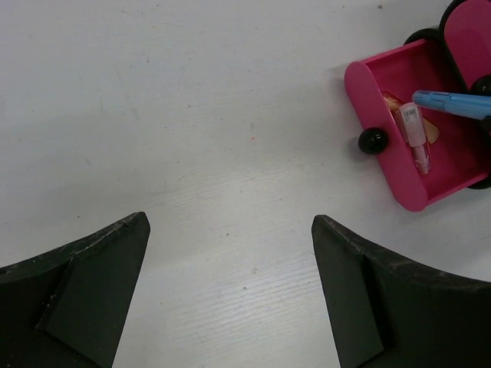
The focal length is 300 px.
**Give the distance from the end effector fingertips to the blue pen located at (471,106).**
Approximately 23.2 cm

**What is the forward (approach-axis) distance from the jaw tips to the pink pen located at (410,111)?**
Approximately 19.3 cm

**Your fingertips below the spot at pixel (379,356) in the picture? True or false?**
False

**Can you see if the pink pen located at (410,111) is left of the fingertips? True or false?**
False

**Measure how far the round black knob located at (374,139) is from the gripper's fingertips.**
Approximately 23.5 cm

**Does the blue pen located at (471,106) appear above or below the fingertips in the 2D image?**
Above

